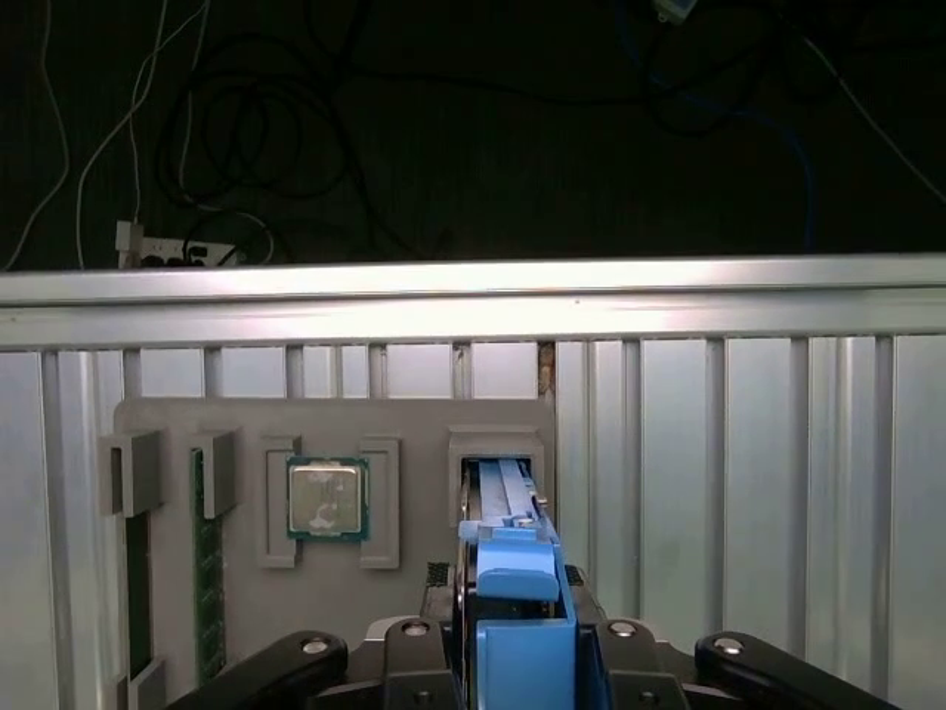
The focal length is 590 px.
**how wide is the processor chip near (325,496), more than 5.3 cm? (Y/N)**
N

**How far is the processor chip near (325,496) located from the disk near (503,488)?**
10.1 cm

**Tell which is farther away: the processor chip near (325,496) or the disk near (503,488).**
the processor chip

